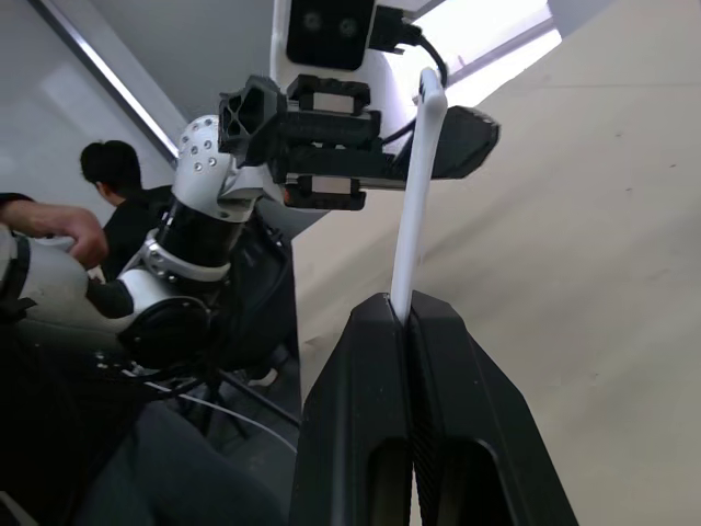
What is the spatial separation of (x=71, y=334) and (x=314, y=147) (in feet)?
0.695

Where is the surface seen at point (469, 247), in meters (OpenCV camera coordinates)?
(0.098, -0.011, 0.349)

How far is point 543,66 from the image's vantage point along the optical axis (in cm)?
60.4

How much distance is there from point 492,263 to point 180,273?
9.14 inches

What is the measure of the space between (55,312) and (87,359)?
0.180 feet

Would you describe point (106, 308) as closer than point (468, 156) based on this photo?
No

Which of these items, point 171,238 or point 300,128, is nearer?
point 300,128

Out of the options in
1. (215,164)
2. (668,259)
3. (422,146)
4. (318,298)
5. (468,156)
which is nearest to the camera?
(422,146)

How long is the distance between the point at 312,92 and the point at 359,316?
0.139 meters

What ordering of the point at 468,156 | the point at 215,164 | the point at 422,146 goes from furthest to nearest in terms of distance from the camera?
the point at 215,164 → the point at 468,156 → the point at 422,146

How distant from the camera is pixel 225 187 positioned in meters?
0.293

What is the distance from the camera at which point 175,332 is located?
1.076 feet

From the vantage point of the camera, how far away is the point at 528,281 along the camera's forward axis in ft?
0.902

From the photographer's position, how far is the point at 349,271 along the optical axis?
45.5 centimetres

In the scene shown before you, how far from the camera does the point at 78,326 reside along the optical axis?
28.0cm

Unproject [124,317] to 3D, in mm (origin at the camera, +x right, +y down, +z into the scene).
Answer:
(-159, 40, 306)

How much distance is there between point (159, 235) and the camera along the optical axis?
32.9 cm

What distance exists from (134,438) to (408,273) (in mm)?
660

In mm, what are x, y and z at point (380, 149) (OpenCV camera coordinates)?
(15, -51, 201)

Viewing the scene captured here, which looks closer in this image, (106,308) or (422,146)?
(422,146)

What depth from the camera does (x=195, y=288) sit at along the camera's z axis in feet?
1.095

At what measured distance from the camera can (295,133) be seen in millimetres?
184

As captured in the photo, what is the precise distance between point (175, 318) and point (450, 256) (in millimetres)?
220
